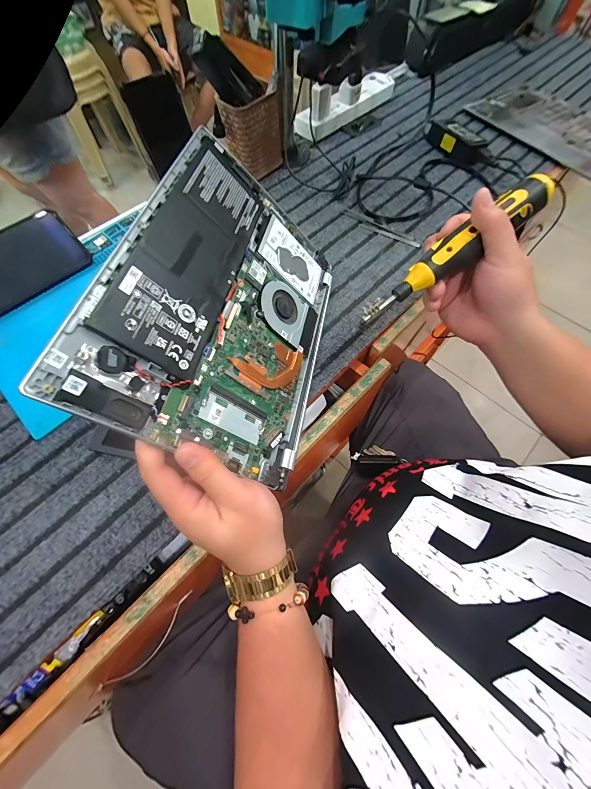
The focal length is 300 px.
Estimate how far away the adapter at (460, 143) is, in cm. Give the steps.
Edges: (429, 125), (485, 156)
Real span across the line of sight ≈ 11.6 cm
Span in pixels = √((485 - 429)² + (156 - 125)²) = 64 px
Depth = focal length × real span / span in pixels = 300 × 11.6 / 64 = 54.4 cm
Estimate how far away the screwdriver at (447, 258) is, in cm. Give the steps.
Edges: (361, 323), (556, 180)
Real span across the line of sight ≈ 22.8 cm
Span in pixels = √((556 - 361)² + (323 - 180)²) = 242 px
Depth = focal length × real span / span in pixels = 300 × 22.8 / 242 = 28.3 cm
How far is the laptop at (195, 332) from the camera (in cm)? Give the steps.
Edges: (207, 130), (94, 422)
Real span across the line of sight ≈ 32.8 cm
Span in pixels = √((207 - 94)² + (422 - 130)²) = 313 px
Depth = focal length × real span / span in pixels = 300 × 32.8 / 313 = 31.4 cm
